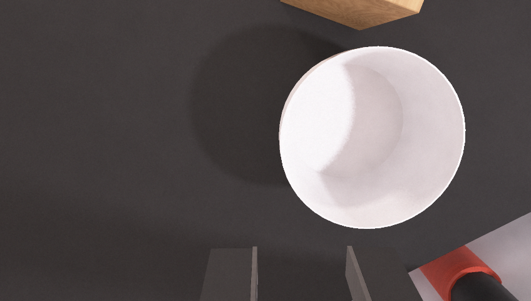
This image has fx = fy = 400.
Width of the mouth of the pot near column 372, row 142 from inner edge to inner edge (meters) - 0.200 m
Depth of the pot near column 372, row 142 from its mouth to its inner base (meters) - 0.138 m
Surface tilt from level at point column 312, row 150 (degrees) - 0 deg
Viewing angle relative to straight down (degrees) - 13 deg
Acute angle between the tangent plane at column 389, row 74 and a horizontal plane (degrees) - 75 deg
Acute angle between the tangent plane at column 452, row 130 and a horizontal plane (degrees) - 88 deg
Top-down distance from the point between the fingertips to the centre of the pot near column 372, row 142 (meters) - 0.116 m
